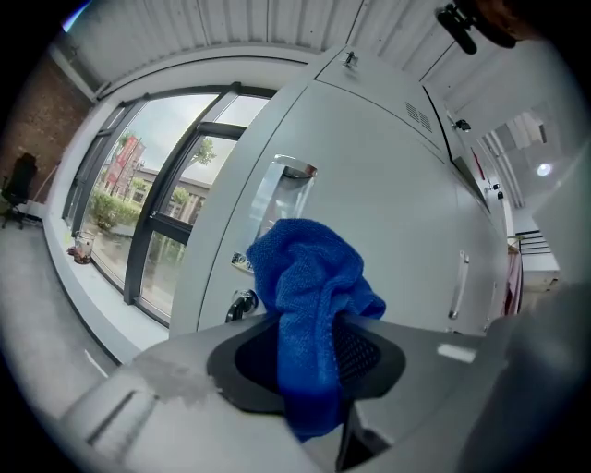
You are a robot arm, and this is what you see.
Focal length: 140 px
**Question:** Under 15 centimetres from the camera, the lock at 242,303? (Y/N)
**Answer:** Y

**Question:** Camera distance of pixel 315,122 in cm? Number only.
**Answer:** 13.1

